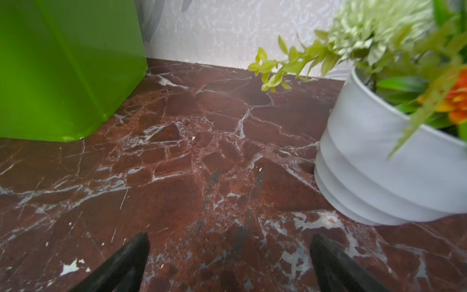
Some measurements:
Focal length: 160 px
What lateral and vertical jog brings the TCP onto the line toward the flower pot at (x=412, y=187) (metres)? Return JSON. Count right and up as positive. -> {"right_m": 0.121, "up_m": 0.018}
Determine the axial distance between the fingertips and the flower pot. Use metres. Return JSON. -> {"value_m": 0.021}
